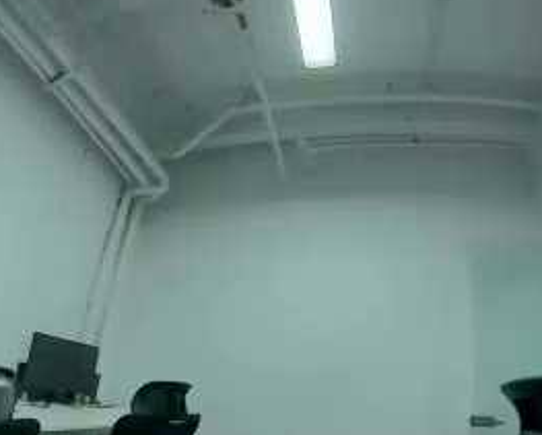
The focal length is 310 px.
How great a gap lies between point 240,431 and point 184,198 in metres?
2.325

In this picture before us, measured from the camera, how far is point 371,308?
2.321 meters

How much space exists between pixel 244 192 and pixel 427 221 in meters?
1.691

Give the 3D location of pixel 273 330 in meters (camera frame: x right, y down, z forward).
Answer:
(0.031, 0.895, 2.362)

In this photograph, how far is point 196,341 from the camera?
2419 millimetres

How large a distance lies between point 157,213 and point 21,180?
4.925 ft

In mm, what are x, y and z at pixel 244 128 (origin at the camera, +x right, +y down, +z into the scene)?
(-256, -897, 3180)

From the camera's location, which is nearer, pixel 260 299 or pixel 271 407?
pixel 271 407

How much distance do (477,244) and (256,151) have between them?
7.395 ft

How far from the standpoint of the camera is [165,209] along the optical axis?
3.212 metres

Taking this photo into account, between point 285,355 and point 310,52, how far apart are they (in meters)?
2.090

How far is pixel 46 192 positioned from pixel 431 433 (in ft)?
11.045

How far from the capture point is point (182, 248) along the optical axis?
2.917m

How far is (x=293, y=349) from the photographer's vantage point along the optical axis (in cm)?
225.9

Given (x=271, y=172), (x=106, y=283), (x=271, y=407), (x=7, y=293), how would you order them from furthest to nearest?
(x=271, y=172)
(x=106, y=283)
(x=271, y=407)
(x=7, y=293)

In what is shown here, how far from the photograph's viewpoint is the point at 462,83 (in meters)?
2.668

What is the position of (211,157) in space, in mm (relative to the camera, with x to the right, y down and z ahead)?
(-647, -674, 3462)

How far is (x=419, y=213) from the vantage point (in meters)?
2.656

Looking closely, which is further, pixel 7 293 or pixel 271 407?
pixel 271 407

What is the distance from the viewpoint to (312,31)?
1752mm

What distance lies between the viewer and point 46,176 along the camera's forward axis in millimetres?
2056

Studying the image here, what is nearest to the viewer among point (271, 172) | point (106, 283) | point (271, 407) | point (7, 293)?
point (7, 293)
